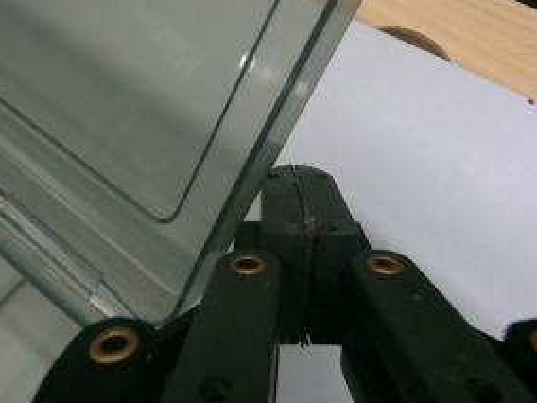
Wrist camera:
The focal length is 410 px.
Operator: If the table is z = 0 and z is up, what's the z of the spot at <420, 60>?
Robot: approx. 19 mm
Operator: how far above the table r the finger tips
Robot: approx. 30 mm
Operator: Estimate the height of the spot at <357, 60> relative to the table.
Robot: approx. 16 mm
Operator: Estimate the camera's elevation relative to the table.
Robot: approx. 126 mm
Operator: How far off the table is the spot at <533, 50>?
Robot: approx. 0 mm
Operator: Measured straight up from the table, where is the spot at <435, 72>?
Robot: approx. 19 mm
